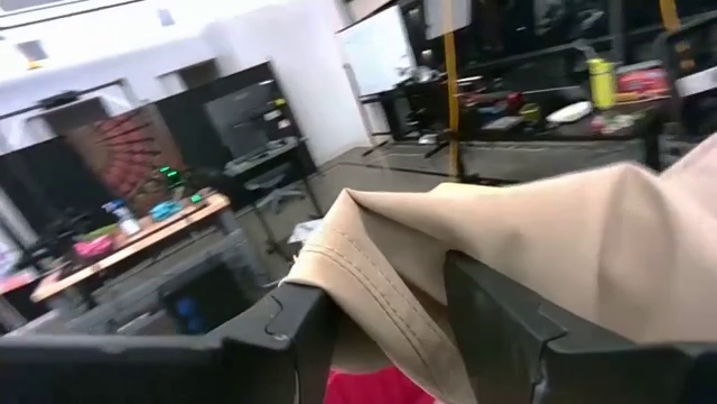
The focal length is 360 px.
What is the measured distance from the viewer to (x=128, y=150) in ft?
9.596

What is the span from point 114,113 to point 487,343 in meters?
3.721

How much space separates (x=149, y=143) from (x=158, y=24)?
147.6 centimetres

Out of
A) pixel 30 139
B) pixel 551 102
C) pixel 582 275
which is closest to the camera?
pixel 582 275

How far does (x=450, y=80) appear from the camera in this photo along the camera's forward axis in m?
2.072

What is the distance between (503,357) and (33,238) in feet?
11.606

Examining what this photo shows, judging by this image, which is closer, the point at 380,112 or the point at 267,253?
the point at 267,253

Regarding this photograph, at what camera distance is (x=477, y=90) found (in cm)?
226.1

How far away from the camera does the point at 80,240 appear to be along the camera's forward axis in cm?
269.2

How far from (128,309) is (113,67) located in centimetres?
232.9

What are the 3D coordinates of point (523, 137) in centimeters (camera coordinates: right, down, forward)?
(87.2, -36.6, 194.3)

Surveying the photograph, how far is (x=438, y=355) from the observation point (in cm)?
9.5

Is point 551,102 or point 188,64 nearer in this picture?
point 551,102

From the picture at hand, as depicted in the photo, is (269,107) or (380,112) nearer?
(269,107)

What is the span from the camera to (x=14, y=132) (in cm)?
274.6

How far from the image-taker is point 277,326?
6.3 cm

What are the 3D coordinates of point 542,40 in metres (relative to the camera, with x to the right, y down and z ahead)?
(1.619, -1.469, 3.212)

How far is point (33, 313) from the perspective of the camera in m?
2.489

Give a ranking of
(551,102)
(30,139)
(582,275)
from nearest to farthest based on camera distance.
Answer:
(582,275) → (551,102) → (30,139)

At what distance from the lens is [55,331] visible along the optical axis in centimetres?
250.8

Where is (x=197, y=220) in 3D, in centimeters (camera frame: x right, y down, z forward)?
(-123.0, 11.1, 271.3)

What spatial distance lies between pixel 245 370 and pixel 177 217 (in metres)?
3.084

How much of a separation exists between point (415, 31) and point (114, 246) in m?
3.074
